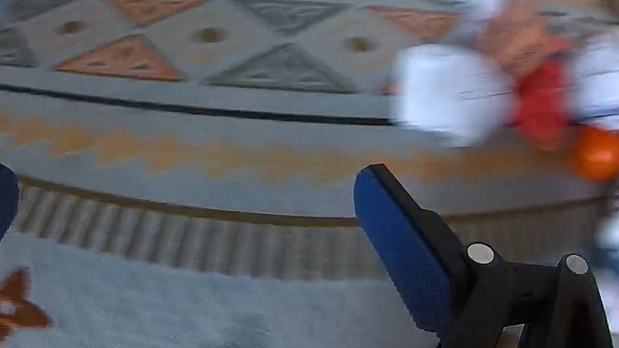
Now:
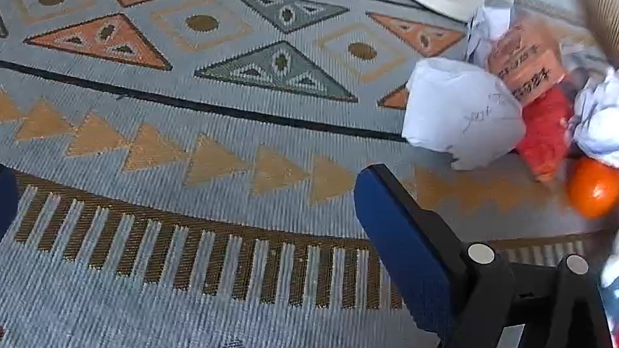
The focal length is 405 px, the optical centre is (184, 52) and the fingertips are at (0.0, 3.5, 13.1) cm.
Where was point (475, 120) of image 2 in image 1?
[470, 99]
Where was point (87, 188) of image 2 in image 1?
[117, 192]
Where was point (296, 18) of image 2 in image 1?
[297, 20]
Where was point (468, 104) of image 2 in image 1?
[461, 85]
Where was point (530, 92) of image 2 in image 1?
[522, 67]
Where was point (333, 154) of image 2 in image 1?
[338, 144]
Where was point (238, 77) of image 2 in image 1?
[247, 81]
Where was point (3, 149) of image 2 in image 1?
[41, 165]
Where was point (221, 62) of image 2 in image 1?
[230, 69]
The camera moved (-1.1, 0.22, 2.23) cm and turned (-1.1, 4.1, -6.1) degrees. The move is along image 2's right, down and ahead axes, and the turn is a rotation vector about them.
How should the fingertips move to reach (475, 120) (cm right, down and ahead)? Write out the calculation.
Same point in image 1: (470, 99)
Lens distortion: too large to triangulate
Depth by eye ≈ 14.4 cm
Right of the camera ≈ 13.0 cm
Down from the camera ≈ 3.0 cm
Offset = (right, down, depth) − fingertips = (13.0, 3.0, 14.4) − (0.0, 3.5, 13.1) = (13.0, -0.5, 1.3) cm
Between the fingers? no
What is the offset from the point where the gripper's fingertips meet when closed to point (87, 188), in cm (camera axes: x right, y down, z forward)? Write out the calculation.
Same point in image 1: (117, 192)
Lens distortion: too large to triangulate
Depth by eye ≈ 15.5 cm
Right of the camera ≈ -3.9 cm
Down from the camera ≈ 5.6 cm
Offset = (right, down, depth) − fingertips = (-3.9, 5.6, 15.5) − (0.0, 3.5, 13.1) = (-3.9, 2.1, 2.4) cm
Between the fingers? no
